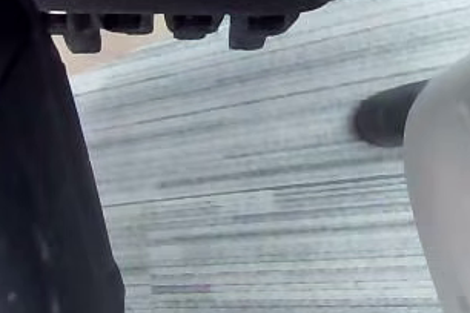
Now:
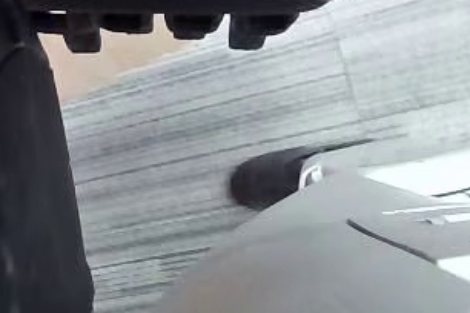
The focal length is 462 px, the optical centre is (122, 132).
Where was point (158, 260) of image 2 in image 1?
[271, 191]
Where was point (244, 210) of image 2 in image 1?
[369, 146]
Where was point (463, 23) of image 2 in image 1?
out of view
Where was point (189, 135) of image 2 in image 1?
[311, 67]
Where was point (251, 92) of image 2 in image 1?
[384, 22]
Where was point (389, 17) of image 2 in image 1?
out of view
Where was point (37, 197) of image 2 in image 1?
on the gripper
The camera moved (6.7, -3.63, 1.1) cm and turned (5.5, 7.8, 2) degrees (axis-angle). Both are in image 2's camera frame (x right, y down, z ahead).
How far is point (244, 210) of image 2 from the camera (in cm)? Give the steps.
Match in image 1: (369, 146)
Lens distortion: small
With the camera's turn undone = (369, 146) rotated by (-5.5, -7.8, -2) degrees = (295, 181)
Disparity in x = 295 − 244 = 51 px
Pixels from centre = 295 − 122 = 173 px
Depth = (focal length × move right − pixels from centre × move ahead) ÷ disparity = (462 × 6.7 − 173 × 1.1) ÷ 51 = (3095.4 − 190.3) ÷ 51 = 2905.1 ÷ 51 = 57.0 cm
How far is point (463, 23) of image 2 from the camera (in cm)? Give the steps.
Match in image 1: out of view, so can't triangulate
Depth by eye ≈ 53.2 cm
